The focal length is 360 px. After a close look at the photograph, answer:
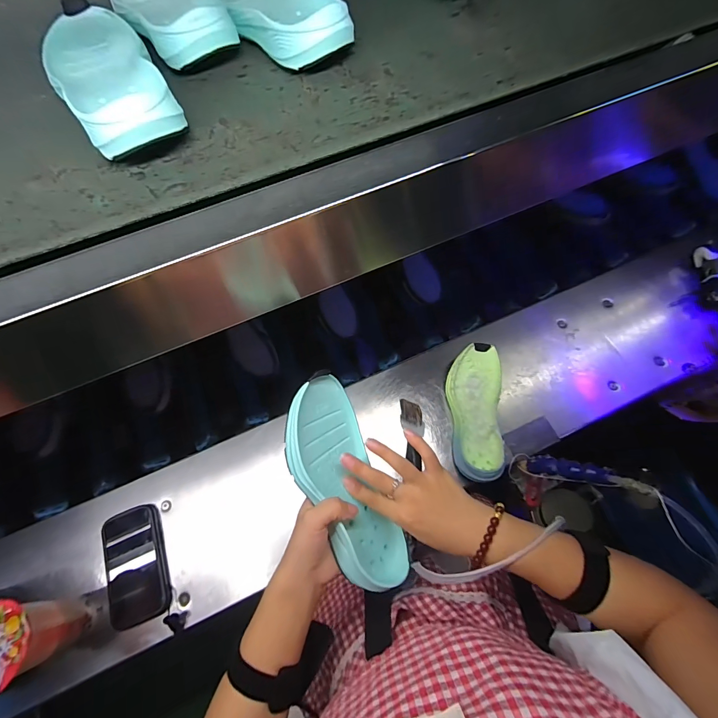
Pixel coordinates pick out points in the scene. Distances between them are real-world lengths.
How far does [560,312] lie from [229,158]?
0.65m

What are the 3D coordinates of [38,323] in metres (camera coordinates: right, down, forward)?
(-0.500, -0.056, 0.556)

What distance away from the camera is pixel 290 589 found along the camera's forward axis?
1.101 ft

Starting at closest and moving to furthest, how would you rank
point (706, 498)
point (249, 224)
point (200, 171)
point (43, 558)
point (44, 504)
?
point (249, 224) → point (200, 171) → point (43, 558) → point (44, 504) → point (706, 498)

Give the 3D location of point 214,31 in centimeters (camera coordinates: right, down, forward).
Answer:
(-13.2, -29.8, 32.3)

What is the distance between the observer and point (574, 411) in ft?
2.04

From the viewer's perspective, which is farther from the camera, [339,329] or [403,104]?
[339,329]

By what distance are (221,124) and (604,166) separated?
2.646ft

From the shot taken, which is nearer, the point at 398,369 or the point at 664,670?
the point at 664,670

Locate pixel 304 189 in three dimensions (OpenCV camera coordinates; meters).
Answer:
(-0.041, -0.128, 0.269)

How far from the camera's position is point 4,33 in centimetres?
39.8

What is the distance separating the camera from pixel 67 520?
603 millimetres

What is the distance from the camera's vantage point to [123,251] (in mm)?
258

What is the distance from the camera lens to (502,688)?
0.23 m

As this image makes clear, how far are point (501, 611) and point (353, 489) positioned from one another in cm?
21.8

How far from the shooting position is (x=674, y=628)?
271mm

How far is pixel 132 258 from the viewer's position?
0.25m

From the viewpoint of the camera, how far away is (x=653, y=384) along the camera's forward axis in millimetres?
645

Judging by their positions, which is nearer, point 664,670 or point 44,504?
point 664,670

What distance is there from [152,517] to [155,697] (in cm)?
113.4

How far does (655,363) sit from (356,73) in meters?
0.69

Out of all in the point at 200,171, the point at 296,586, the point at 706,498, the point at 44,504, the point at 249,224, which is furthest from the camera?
the point at 706,498

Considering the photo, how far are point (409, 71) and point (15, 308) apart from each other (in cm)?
38.0
